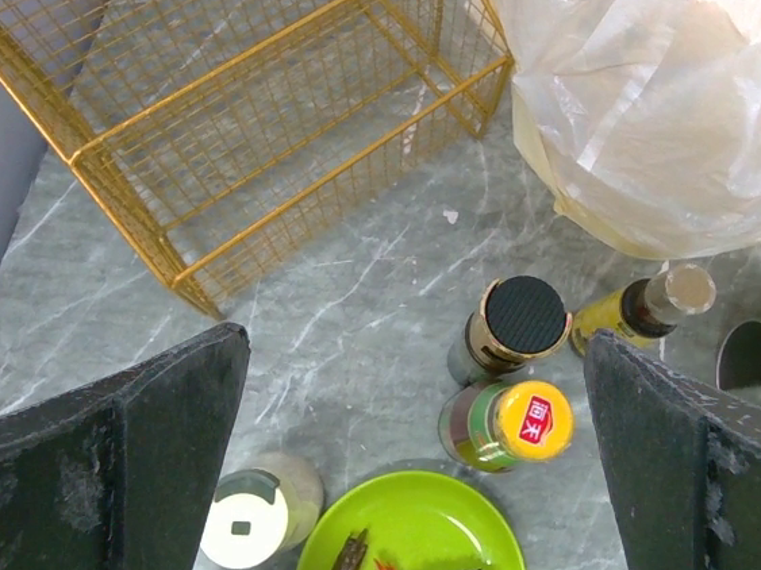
Operator: In a left-to-right scan of the image, is the cap located at [535, 412] met before or after the midpoint?
Robot: after
Operator: Scanning this photo from top to bottom, which do you reach first, the small bottle located at [642, 311] or the cap located at [535, 412]?
Robot: the small bottle
Operator: If a waterline drawn on the image rose steadily from its bottom edge, which of the small bottle located at [642, 311] or the cap located at [535, 412] would it reach first?
Robot: the cap
Operator: If the cap located at [535, 412] must leave the photo by the nearest side, which way does it travel, left or right?
Robot: right
Operator: Should a centred tool travel away from or towards the left side of the frame to grab the small bottle located at [642, 311]?
Robot: away from
